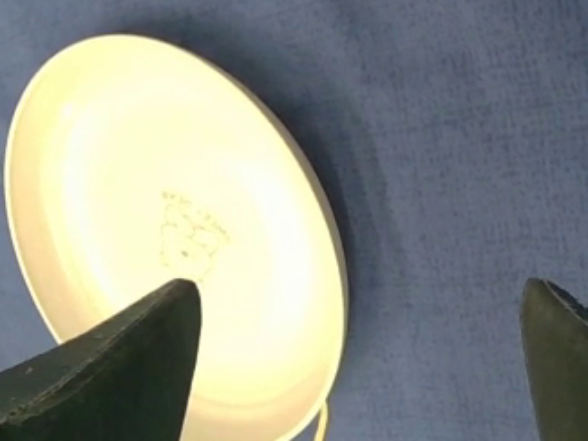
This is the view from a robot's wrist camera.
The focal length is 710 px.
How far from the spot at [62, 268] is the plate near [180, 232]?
The distance is about 8.3 cm.
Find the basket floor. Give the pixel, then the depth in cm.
This photo doesn't show any basket floor.
